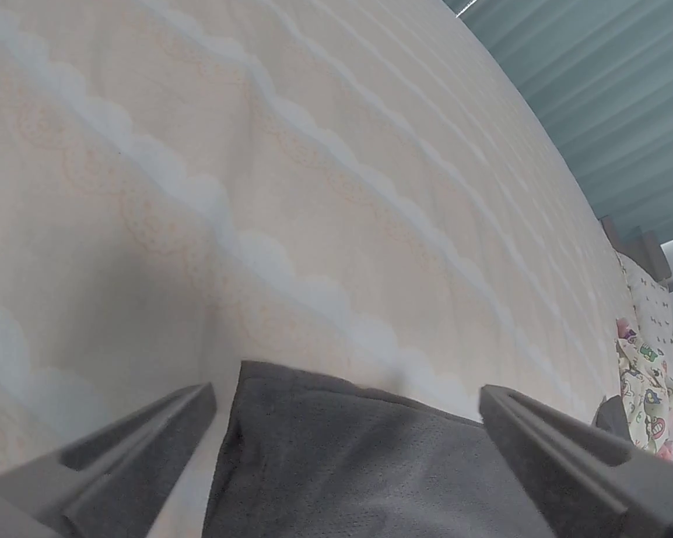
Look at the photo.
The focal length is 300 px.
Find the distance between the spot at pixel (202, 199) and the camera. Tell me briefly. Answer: Around 10.2 cm.
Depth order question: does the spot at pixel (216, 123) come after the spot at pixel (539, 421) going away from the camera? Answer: yep
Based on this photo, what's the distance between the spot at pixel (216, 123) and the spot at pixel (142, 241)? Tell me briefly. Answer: Close to 6.1 cm.
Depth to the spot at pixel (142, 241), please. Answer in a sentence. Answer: That's 8.6 cm.
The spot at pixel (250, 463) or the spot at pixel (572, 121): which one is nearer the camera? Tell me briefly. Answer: Going with the spot at pixel (250, 463).
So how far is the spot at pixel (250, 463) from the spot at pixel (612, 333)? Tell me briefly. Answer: ~74.4 cm
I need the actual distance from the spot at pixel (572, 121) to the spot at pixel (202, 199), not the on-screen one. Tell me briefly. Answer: Looks like 162.5 cm.
